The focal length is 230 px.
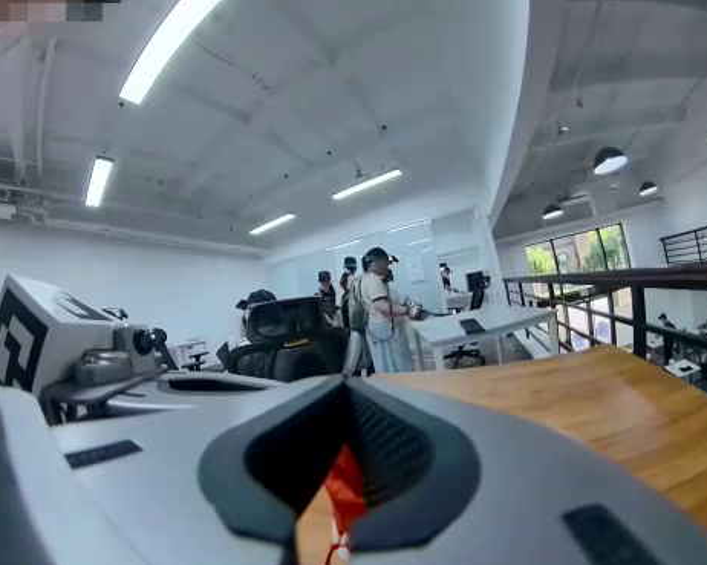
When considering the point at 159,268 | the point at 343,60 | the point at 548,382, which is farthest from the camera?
the point at 159,268

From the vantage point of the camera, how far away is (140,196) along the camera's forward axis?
3.223m

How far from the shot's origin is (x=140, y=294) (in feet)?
10.482

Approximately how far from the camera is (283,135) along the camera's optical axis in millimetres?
2990

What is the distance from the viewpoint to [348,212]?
189.73 inches

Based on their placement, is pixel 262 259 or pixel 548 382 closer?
pixel 548 382

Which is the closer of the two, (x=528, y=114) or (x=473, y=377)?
(x=473, y=377)

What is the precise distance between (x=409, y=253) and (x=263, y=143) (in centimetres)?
314.1

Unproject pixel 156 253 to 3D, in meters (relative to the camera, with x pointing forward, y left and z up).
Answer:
(3.567, 3.731, 0.501)

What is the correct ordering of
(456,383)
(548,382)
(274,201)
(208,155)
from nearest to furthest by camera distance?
(548,382), (456,383), (208,155), (274,201)

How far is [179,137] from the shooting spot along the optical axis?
246.2 cm

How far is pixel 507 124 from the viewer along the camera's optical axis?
4.626 ft

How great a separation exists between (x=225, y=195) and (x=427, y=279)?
437.4 cm

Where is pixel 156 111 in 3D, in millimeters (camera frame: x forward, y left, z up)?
(1905, 2491, 2126)

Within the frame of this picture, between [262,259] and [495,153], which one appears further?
[262,259]

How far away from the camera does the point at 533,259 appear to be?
15.428 feet

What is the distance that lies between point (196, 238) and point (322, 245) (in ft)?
8.812

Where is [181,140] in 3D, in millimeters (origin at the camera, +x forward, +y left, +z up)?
(2533, 2521, 2048)

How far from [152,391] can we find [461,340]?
5.198 ft

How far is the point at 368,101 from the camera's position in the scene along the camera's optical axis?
2.587m

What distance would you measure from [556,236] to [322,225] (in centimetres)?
549.0

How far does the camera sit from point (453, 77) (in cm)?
213.6

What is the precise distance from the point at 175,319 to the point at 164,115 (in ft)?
11.166
